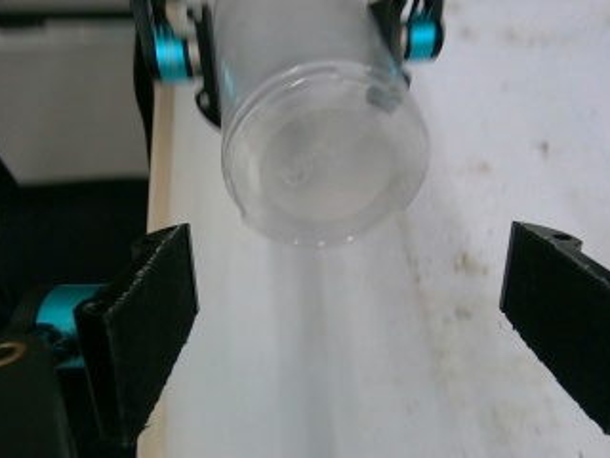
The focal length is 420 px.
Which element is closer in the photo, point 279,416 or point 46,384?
point 46,384

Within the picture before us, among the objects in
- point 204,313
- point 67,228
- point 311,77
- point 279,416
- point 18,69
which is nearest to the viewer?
point 311,77

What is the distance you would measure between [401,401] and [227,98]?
0.17 meters

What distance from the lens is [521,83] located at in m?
0.32

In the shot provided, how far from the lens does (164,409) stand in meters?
0.20

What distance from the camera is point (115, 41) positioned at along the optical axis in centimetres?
121.6

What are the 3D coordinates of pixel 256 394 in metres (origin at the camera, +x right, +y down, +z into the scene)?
(-0.025, 0.084, 0.210)

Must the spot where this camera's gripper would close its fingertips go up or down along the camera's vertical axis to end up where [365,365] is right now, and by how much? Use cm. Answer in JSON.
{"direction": "down", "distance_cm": 6.5}

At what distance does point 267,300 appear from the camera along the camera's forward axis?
0.768 feet

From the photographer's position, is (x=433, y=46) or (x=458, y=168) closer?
(x=433, y=46)

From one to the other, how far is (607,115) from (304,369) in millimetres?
291

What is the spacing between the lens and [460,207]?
26.6cm

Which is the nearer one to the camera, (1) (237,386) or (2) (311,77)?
(2) (311,77)

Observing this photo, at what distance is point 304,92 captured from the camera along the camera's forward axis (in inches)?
4.03

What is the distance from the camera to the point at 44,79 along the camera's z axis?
1.14 metres

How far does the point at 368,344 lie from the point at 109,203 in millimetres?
320

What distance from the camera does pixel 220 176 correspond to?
0.899 ft

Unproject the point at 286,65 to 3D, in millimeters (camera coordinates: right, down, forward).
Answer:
(-4, -41, 103)

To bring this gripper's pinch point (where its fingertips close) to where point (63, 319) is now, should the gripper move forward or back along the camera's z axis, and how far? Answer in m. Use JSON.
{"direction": "back", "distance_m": 0.041}

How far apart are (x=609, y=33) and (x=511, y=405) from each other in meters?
0.34

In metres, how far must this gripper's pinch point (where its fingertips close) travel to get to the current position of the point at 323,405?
0.13

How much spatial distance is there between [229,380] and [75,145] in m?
1.02

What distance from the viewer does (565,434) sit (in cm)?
20.3

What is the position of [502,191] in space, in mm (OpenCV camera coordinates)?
(130, -25, 273)

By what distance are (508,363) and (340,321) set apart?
0.09 m

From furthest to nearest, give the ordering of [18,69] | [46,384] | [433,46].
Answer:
[18,69] → [433,46] → [46,384]

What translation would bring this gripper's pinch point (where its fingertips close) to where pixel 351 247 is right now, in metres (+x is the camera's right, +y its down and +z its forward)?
(0.019, 0.005, 0.138)
